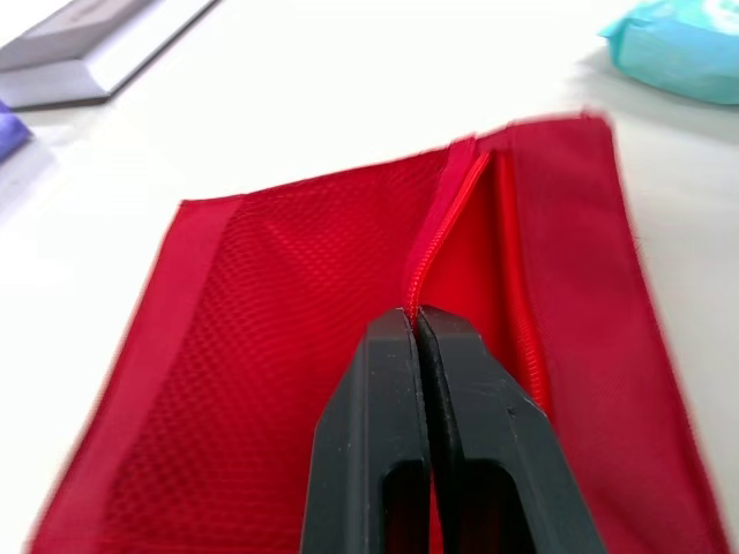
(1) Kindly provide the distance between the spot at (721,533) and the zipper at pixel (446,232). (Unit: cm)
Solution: Roughly 8.4 centimeters in a straight line.
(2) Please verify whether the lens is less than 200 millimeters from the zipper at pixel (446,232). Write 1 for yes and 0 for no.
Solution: 1
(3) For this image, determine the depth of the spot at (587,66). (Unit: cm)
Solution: That's 20.7 centimeters.
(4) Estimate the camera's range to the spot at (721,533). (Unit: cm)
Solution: Depth: 8.3 centimeters.
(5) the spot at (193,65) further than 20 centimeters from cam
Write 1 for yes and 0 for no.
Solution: 1
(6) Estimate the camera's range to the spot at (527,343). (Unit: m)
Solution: Its depth is about 0.109 meters.
